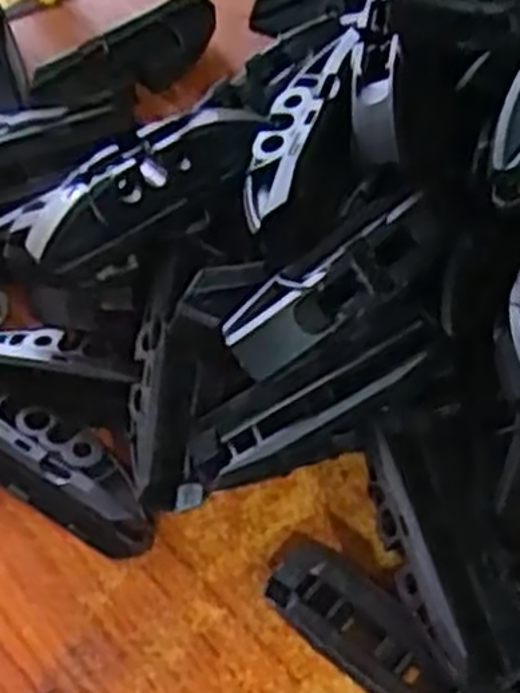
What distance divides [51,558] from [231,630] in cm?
5.5

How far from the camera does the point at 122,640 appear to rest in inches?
9.87

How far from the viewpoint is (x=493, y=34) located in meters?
0.24

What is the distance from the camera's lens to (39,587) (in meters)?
0.26

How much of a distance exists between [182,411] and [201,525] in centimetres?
3.5

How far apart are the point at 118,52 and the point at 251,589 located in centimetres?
19.5

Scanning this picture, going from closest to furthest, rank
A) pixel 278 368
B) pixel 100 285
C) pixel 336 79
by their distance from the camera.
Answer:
pixel 278 368
pixel 336 79
pixel 100 285

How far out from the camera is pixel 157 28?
34.4cm

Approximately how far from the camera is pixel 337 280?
8.93 inches

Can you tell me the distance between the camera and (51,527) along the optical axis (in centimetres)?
27.1

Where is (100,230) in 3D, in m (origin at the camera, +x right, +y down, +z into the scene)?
(-0.041, -0.030, 0.256)

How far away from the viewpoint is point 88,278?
27.7 centimetres

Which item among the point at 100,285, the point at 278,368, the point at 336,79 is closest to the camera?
the point at 278,368

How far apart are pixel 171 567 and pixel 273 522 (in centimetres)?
3.0

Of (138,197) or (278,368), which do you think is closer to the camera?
(278,368)

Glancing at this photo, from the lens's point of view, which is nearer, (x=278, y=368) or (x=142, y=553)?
(x=278, y=368)

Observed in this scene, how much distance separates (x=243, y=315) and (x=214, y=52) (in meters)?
0.17

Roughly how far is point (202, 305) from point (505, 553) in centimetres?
9.8

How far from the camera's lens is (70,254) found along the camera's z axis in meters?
0.25

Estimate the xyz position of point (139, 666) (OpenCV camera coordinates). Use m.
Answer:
(-0.031, 0.083, 0.246)

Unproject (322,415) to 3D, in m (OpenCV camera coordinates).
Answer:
(0.016, 0.017, 0.235)

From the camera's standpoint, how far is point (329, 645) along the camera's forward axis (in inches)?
8.95
